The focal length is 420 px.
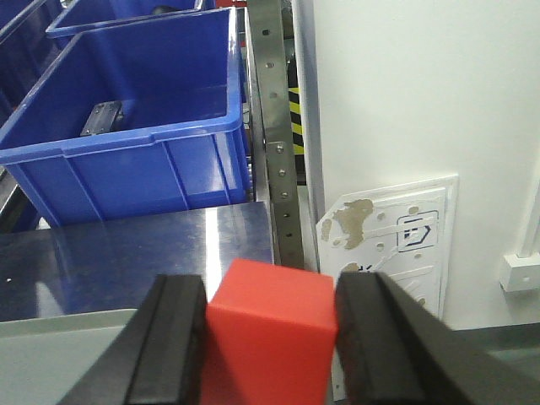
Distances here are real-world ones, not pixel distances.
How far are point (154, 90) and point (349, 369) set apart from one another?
94.8 centimetres

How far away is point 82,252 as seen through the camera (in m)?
0.57

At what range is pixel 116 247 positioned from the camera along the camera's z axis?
57.0 centimetres

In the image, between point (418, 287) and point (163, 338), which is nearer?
point (163, 338)

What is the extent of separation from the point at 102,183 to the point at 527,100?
2.402 feet

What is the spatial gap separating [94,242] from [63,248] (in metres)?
0.04

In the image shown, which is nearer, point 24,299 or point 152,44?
point 24,299

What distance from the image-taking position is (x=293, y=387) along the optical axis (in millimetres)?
99

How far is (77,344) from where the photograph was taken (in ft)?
1.44

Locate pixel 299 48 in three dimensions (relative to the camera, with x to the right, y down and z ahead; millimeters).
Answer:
(62, -285, 861)

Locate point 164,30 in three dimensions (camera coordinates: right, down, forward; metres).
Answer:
(-0.221, -0.328, 0.883)

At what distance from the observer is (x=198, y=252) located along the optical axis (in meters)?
0.54

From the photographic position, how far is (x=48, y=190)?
596mm

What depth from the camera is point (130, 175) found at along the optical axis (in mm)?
592

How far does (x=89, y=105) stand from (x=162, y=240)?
424 millimetres

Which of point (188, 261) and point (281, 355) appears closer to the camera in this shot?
point (281, 355)

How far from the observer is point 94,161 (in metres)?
0.57

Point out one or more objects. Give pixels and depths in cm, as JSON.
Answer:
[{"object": "red block", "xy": [268, 338], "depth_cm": 9.4}, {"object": "big blue crate", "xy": [127, 161], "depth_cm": 57.5}, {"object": "white wall", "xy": [380, 94], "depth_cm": 75.8}]
